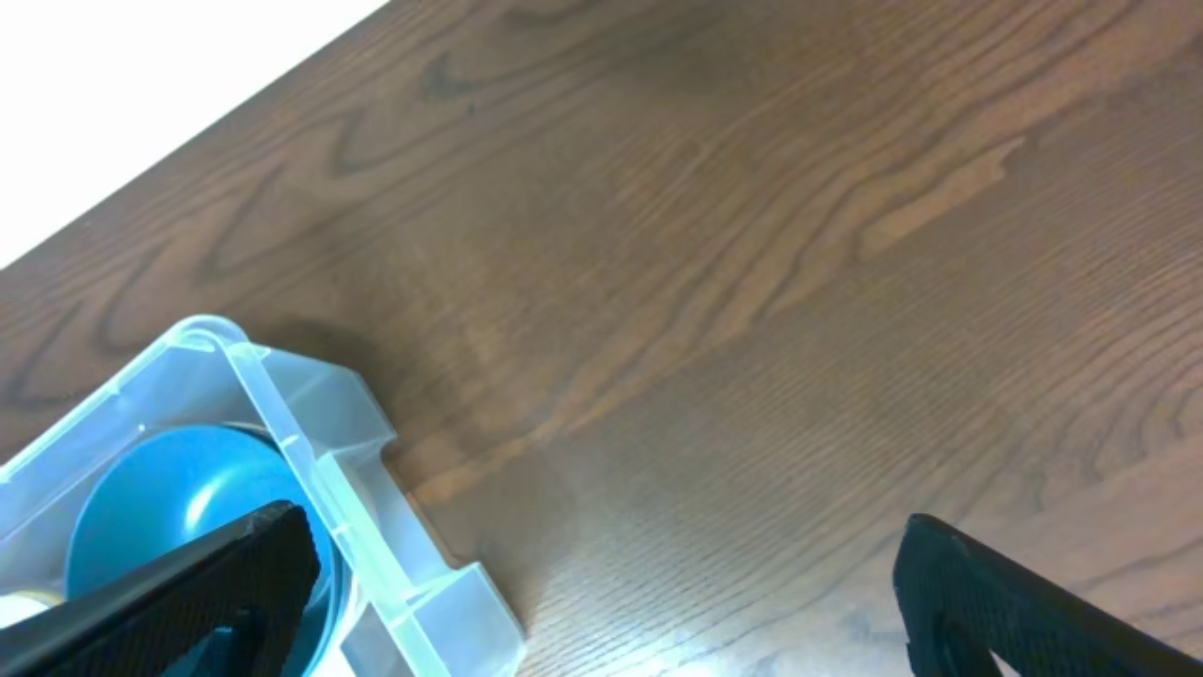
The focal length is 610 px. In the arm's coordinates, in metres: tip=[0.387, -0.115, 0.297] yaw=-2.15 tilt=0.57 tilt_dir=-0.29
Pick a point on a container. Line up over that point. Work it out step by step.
Container: pixel (437, 629)
Going straight down, the gripper lands at: (681, 446)
Error right in the image: about -0.123 m
Error up in the image: about -0.093 m
Image right, in the arm's axes = (cos(yaw), sin(yaw)) = (cos(-2.15), sin(-2.15)) = (-0.547, -0.837)
Image up, in the arm's axes = (-sin(yaw), cos(yaw)) = (0.837, -0.547)
Move = error right * image right + error up * image up = -0.123 * (-0.547, -0.837) + (-0.093) * (0.837, -0.547) = (-0.011, 0.154) m
Goal = tip + move = (0.387, -0.115) + (-0.011, 0.154) = (0.376, 0.039) m
Distance to move = sqrt((-0.011)^2 + 0.154^2) = 0.154 m
Lined up to begin with (within 0.02 m)? 0.154 >= 0.02, so no
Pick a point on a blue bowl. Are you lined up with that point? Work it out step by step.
Blue bowl: pixel (202, 472)
Going straight down, the gripper lands at: (681, 446)
Error right in the image: about -0.304 m
Error up in the image: about -0.021 m
Image right, in the arm's axes = (cos(yaw), sin(yaw)) = (cos(-2.15), sin(-2.15)) = (-0.547, -0.837)
Image up, in the arm's axes = (-sin(yaw), cos(yaw)) = (0.837, -0.547)
Move = error right * image right + error up * image up = -0.304 * (-0.547, -0.837) + (-0.021) * (0.837, -0.547) = (0.149, 0.266) m
Goal = tip + move = (0.387, -0.115) + (0.149, 0.266) = (0.536, 0.151) m
Distance to move = sqrt(0.149^2 + 0.266^2) = 0.305 m
Lined up (within 0.02 m)? 0.305 >= 0.02, so no
